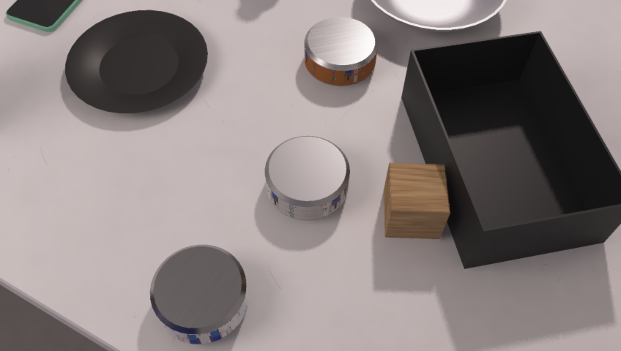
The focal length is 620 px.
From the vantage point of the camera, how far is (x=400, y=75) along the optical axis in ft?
2.396

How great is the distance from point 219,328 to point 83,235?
180 millimetres

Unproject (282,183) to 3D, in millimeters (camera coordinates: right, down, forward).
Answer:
(-27, 7, 606)

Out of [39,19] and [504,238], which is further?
[39,19]

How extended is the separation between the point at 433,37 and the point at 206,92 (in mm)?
285

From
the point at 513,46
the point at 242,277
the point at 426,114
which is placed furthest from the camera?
the point at 513,46

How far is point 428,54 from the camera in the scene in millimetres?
656

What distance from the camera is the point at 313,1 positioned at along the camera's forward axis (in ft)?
2.620

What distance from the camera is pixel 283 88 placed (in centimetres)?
71.8

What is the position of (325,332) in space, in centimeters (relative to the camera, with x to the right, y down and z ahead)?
(1.4, 14.2, 56.0)

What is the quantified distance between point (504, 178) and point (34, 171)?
493mm

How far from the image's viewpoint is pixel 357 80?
0.712m

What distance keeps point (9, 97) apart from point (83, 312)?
288 mm

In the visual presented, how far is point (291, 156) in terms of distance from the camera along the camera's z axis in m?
0.623

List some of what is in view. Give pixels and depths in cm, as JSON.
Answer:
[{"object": "can", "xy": [340, 51], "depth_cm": 70.3}, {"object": "bin", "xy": [511, 148], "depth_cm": 67.0}, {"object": "cube", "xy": [415, 200], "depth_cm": 57.4}]

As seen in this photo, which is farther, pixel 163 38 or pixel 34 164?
pixel 163 38

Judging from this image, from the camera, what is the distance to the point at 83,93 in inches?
27.29

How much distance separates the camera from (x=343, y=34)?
717 mm
